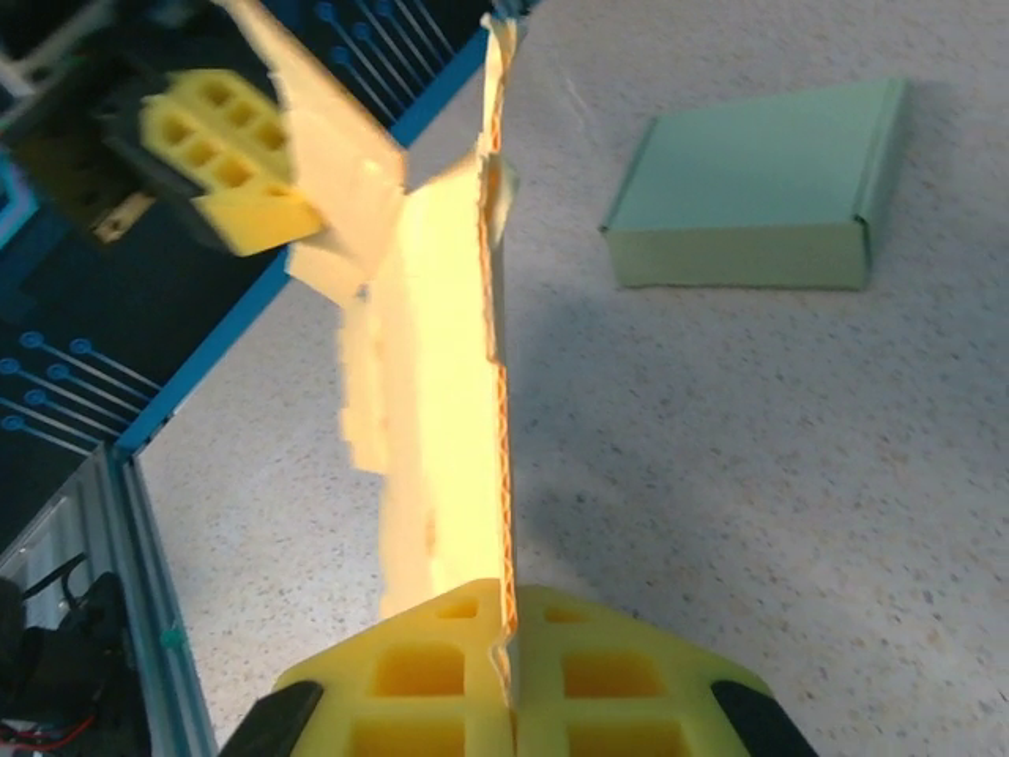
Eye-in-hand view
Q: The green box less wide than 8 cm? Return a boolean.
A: false
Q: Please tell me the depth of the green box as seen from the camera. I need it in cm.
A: 34.1
